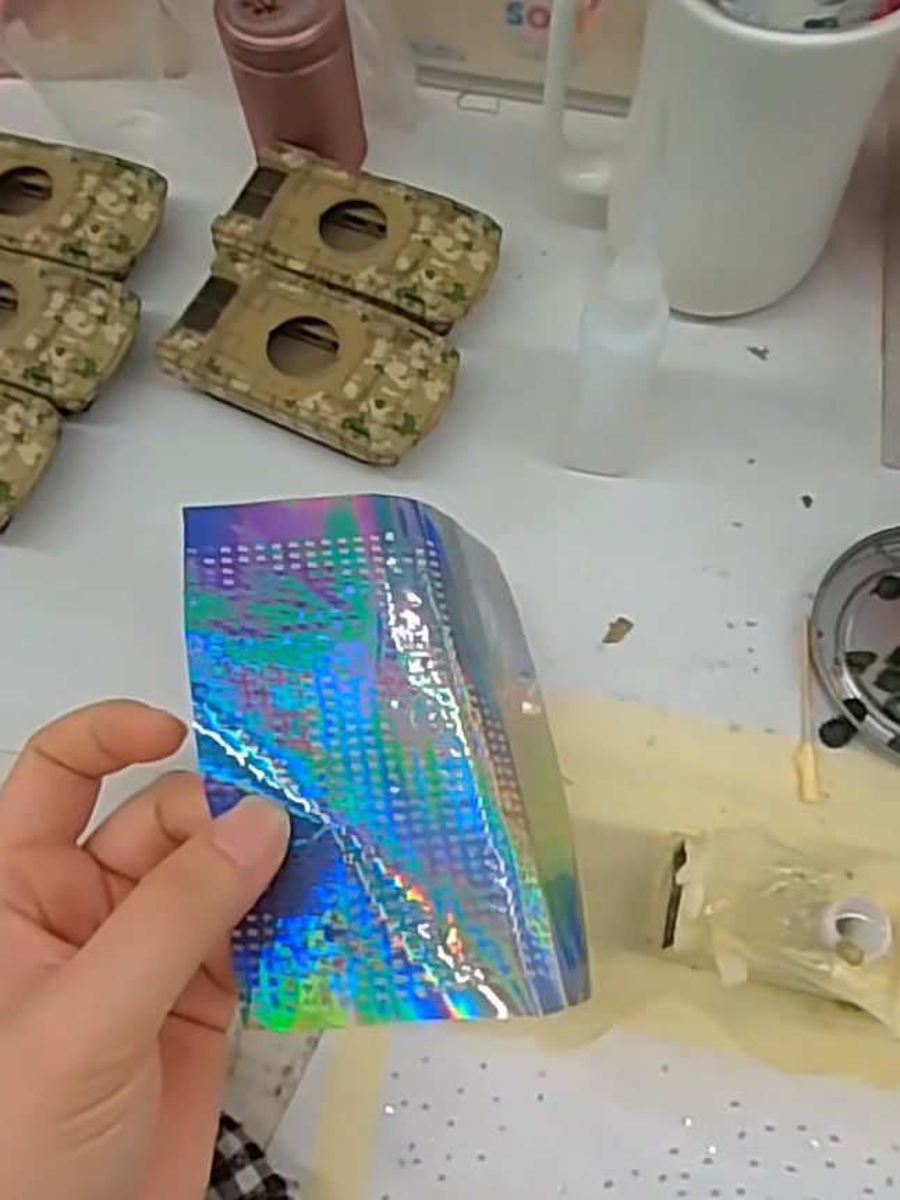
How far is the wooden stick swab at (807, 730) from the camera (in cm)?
29.1
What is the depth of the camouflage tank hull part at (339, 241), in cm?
34.8
